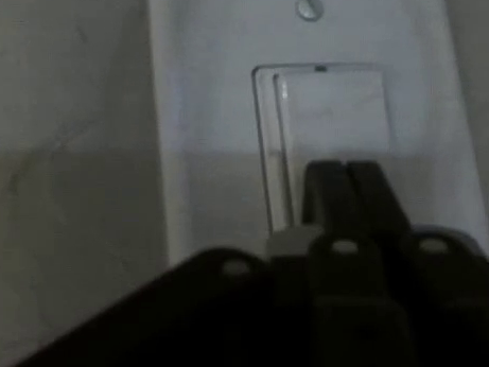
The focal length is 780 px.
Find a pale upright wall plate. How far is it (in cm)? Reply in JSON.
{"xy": [208, 83], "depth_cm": 18.6}
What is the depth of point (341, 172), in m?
0.161
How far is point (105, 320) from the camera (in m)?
0.107
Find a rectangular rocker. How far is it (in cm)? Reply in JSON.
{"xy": [338, 109], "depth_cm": 19.0}
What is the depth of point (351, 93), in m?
0.192
